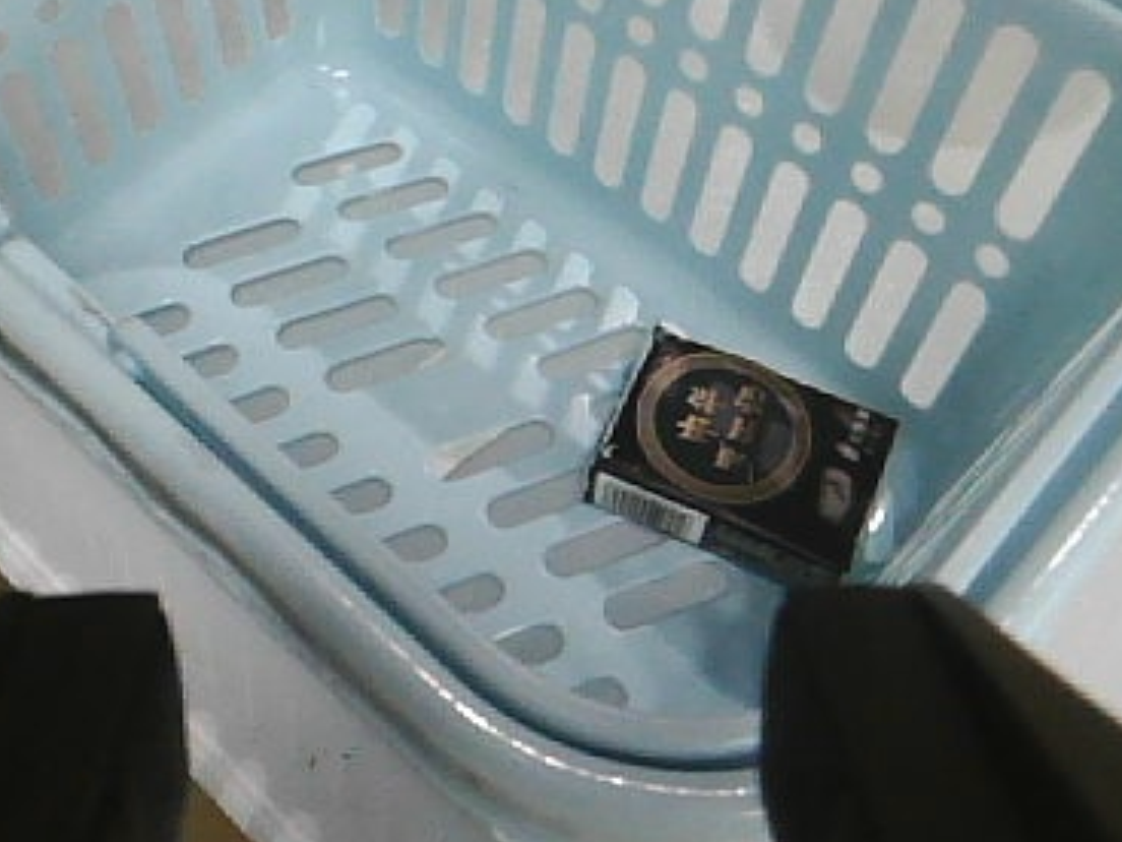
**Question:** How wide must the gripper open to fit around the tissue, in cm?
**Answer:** About 7.3 cm

